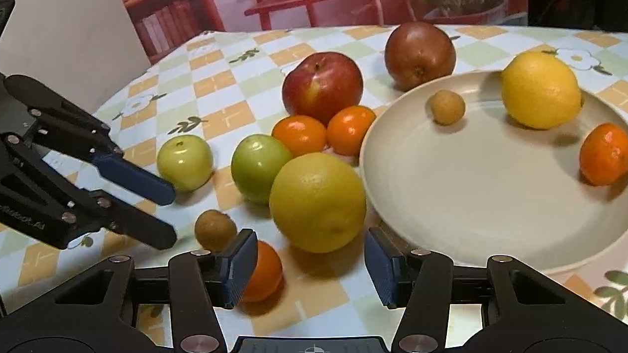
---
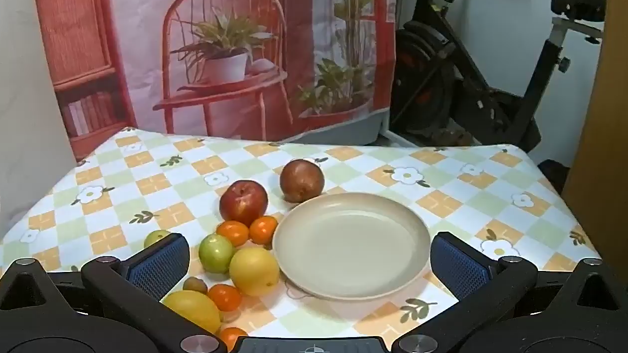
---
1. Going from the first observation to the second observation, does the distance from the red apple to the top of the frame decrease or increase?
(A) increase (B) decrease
(A)
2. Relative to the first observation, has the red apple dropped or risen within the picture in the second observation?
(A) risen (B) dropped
(B)
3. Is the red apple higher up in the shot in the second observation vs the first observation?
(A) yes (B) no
(B)
